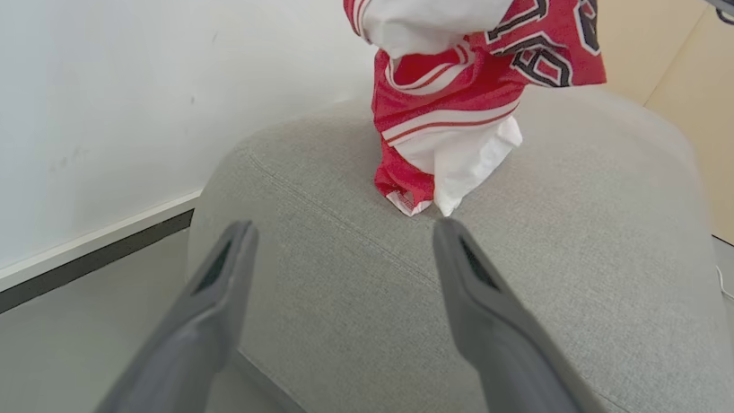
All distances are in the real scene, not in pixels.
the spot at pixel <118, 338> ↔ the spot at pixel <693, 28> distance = 1509 mm
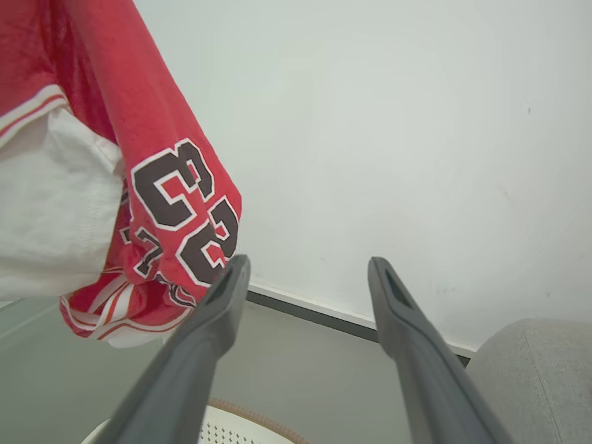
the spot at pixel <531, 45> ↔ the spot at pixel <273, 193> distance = 569 mm
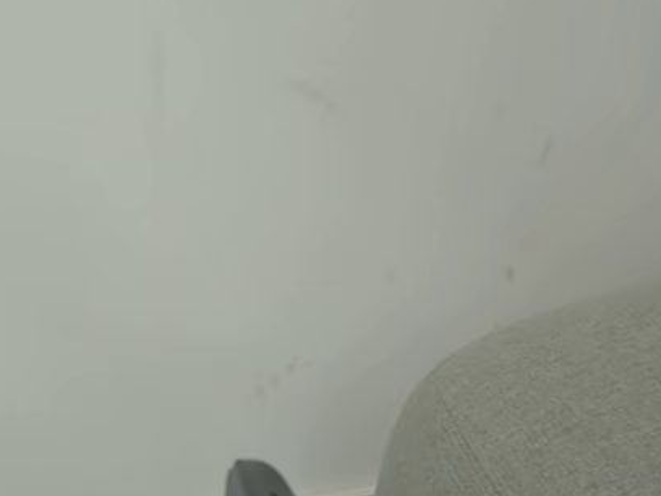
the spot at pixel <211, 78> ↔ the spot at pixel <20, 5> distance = 146 mm
